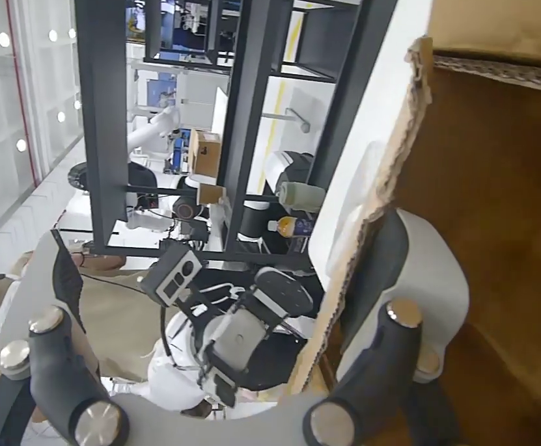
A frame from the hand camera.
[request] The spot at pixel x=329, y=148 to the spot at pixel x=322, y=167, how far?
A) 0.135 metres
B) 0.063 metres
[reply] B
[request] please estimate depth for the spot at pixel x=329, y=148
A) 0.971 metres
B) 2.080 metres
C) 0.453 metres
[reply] A
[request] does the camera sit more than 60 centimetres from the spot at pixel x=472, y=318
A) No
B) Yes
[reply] A
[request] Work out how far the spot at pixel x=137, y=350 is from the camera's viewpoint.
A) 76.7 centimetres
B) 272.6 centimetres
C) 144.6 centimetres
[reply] A
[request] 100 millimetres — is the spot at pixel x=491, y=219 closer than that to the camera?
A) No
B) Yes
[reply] A
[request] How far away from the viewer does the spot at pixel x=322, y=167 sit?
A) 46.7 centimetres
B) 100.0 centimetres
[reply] B
